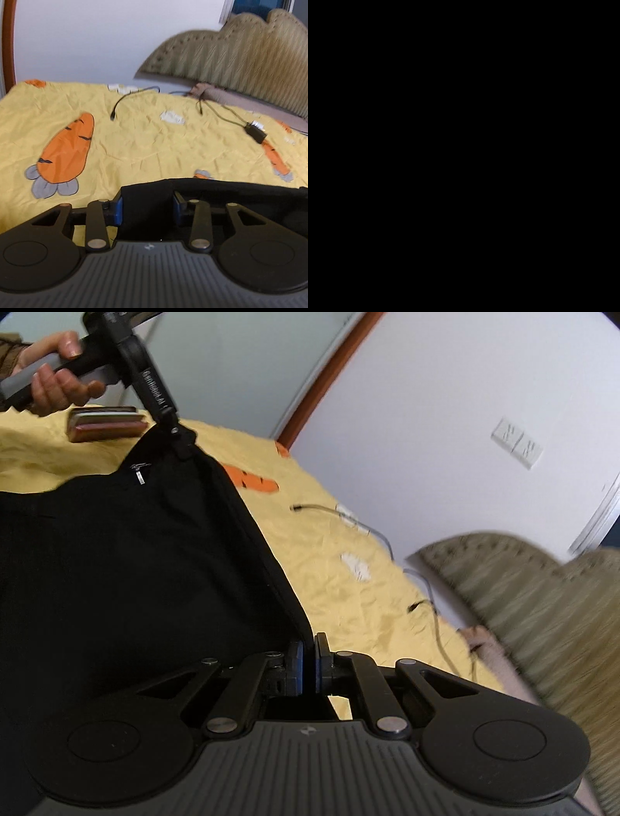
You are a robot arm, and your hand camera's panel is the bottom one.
Is the point at (287, 395) set back farther from the camera than the point at (437, 437)? Reply YES or NO.
YES.
When you look at this photo, can you tell me which of the two, the point at (503, 462) or the point at (349, 662), is positioned farther away from the camera that took it?
point at (503, 462)
If I'm looking through this camera, how far away is the socket near (512, 441)? Answer in centimeters. Digits only.
72.2
Q: distance between the point at (503, 462) and the socket near (512, 441)? Answer in centimeters. Digits only.
8.9
